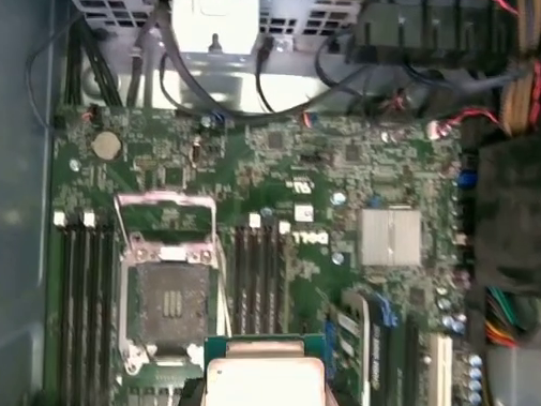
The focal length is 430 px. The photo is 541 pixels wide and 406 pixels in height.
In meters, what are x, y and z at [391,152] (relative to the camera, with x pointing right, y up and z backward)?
(0.091, 0.038, -0.331)

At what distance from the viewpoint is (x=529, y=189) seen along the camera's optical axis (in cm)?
25.9

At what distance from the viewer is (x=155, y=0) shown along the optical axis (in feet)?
0.93

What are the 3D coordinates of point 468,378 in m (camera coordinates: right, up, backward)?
(0.149, -0.133, -0.323)

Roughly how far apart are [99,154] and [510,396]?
341 mm

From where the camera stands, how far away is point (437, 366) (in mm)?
310

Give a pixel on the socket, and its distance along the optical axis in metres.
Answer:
(168, 299), 0.301 metres

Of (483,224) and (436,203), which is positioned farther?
(436,203)

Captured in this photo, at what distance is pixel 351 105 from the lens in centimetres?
34.3

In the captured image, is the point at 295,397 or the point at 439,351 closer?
the point at 295,397

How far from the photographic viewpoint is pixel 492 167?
0.963 feet

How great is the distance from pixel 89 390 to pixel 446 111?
0.33 meters

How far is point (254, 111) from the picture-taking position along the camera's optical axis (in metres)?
0.34

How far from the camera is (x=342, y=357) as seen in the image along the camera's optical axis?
27.9 cm

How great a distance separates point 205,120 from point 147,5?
0.09m

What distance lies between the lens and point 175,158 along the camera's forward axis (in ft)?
1.02

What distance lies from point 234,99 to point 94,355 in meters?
0.22

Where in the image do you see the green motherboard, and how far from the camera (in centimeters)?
(329,170), 32.4 centimeters

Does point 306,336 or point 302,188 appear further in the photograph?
point 302,188
